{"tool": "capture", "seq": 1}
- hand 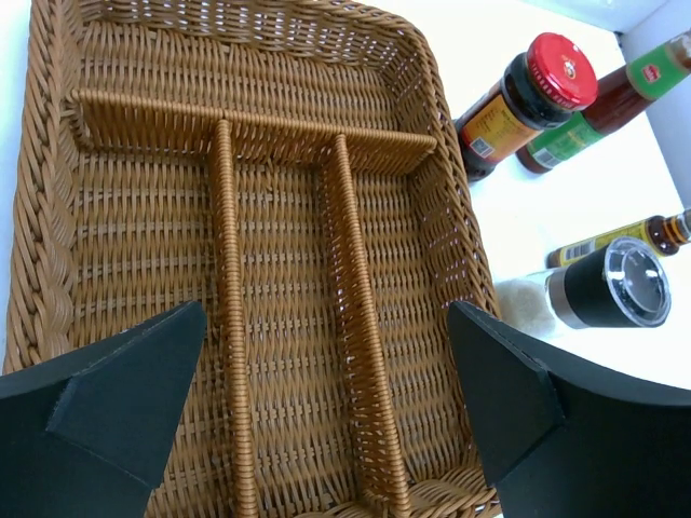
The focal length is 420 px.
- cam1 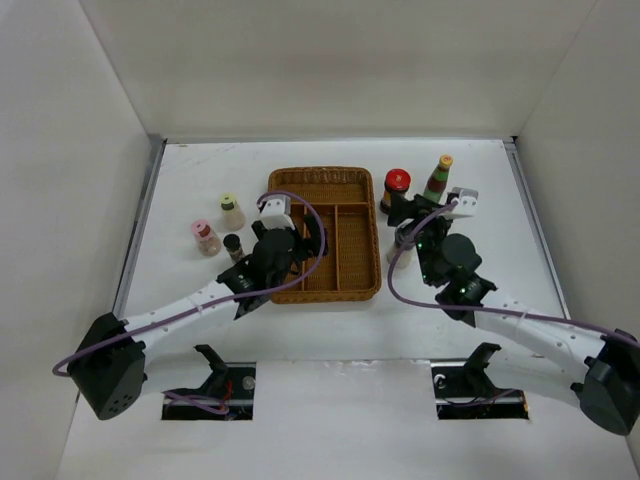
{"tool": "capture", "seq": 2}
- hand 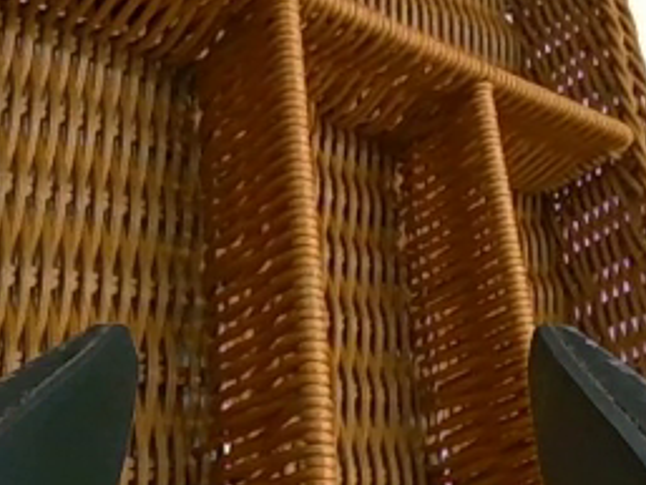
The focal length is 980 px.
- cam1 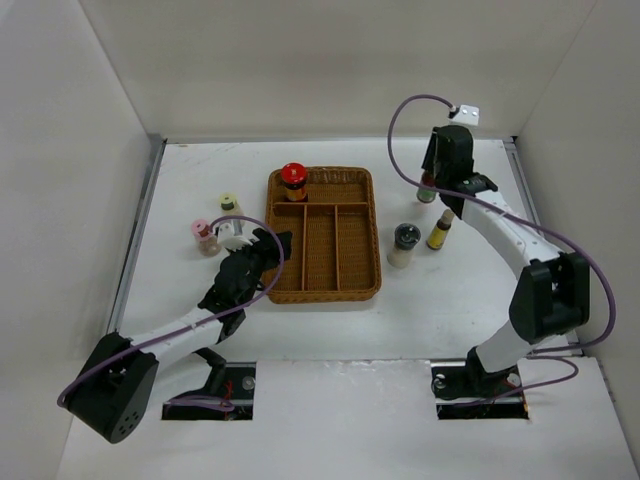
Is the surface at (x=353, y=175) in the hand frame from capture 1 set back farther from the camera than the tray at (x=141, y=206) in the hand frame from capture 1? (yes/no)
Yes
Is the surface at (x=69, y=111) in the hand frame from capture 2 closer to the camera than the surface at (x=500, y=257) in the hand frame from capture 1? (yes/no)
Yes
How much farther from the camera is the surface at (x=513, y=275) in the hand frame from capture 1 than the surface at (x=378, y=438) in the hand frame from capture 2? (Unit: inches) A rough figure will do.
4 inches
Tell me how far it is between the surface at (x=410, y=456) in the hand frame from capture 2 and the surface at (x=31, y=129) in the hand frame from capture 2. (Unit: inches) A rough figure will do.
About 6 inches
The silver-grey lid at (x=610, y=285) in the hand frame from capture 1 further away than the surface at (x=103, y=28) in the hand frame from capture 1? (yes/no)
No
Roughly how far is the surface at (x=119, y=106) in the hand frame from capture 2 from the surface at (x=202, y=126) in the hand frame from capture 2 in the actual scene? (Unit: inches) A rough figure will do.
About 1 inch
